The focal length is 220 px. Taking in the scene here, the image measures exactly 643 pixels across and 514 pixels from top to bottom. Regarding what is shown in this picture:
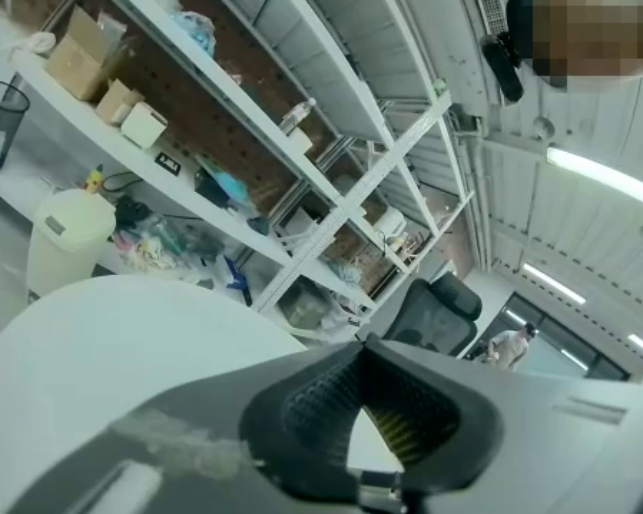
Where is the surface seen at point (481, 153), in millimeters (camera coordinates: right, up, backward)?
(1595, 1021, -1648)

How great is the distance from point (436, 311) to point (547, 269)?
10.579 ft

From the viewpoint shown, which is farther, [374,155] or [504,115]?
[504,115]

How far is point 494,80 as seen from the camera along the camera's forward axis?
95.9 cm

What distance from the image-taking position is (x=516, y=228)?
2466 millimetres

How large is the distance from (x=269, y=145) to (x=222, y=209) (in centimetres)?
56.9

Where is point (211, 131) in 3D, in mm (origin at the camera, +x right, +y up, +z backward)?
(-669, 712, -1095)

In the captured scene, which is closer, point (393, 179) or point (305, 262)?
point (305, 262)

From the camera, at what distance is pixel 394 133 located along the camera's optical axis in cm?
154.3

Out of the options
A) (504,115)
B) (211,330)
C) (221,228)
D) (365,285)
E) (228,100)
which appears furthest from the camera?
(365,285)

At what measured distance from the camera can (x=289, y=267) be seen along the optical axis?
1106 millimetres

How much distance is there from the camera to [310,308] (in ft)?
4.48

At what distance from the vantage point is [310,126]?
1.31 m

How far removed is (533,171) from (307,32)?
8.156 feet

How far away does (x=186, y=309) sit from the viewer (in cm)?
29.4

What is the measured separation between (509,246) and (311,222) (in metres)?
3.74

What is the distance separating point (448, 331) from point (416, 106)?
55.00 inches

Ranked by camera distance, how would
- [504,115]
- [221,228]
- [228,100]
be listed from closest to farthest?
[221,228]
[228,100]
[504,115]

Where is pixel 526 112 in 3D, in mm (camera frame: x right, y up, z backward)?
(1733, 1223, -1098)

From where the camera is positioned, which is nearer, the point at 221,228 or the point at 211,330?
the point at 211,330

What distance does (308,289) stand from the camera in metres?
1.44

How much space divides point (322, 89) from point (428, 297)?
130.4cm

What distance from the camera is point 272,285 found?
1.12 m
